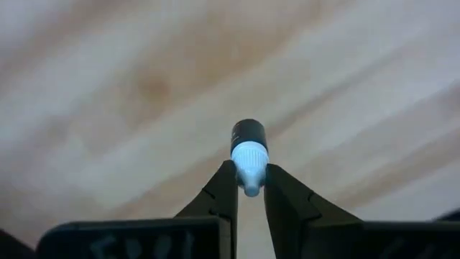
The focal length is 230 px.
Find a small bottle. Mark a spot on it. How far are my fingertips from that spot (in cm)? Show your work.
Where the fingertips would meet: at (253, 172), depth ≈ 11.0 cm
Small bottle: at (249, 150), depth ≈ 10.1 cm
Ahead = object depth - fingertip depth = 10.1 - 11.0 = -0.9 cm
Right of the fingertips ≈ -0.2 cm
Down from the fingertips ≈ -1.1 cm
Total distance = √(ahead² + right² + down²) = √((-0.9)² + (-0.2)² + (-1.1)²) = 1.4 cm
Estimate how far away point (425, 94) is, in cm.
17.3
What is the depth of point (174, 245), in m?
0.036
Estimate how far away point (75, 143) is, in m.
0.165
